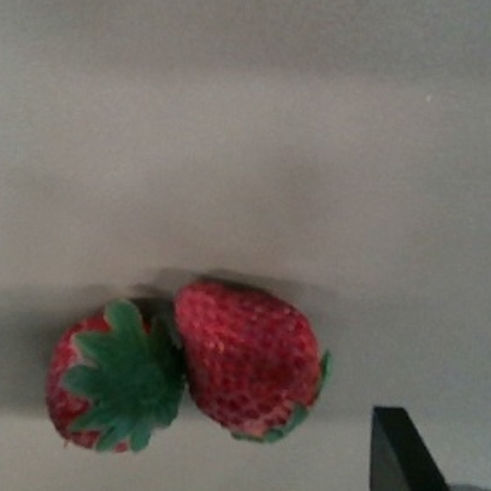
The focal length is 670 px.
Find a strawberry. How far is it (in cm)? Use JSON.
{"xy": [114, 371], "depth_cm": 14.8}
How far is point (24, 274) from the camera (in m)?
0.156
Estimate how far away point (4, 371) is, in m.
0.167
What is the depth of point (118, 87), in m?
0.139
